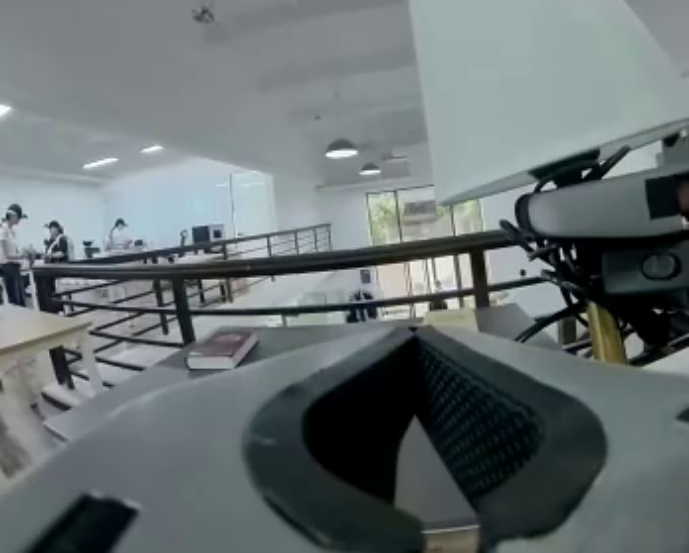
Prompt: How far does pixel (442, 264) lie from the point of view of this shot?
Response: 921.0 cm.

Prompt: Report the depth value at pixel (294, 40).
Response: 326.5 cm.

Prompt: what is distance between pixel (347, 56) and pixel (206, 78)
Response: 213.8 cm.

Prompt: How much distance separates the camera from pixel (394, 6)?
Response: 258.8 cm.

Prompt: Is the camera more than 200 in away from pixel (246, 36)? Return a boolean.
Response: False

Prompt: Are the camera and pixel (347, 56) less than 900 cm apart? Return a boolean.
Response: True

